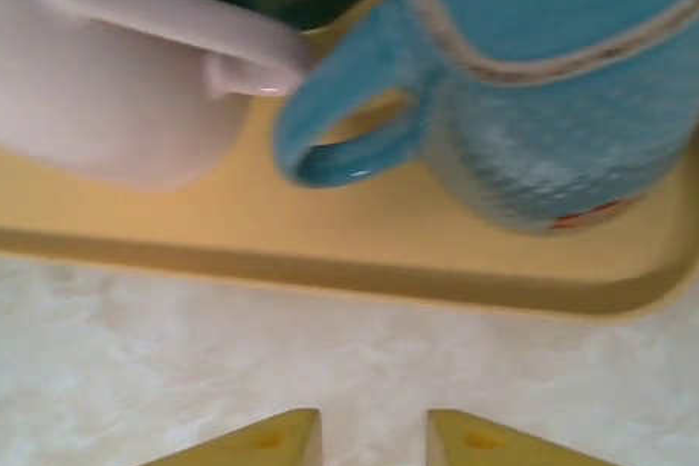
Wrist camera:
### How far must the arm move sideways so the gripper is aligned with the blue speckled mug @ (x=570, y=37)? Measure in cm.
Should be 3.0 cm to the right.

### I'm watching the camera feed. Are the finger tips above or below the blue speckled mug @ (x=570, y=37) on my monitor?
In the photo, the finger tips are below the blue speckled mug @ (x=570, y=37).

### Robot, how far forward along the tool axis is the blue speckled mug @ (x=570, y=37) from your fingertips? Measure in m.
0.027 m ahead.

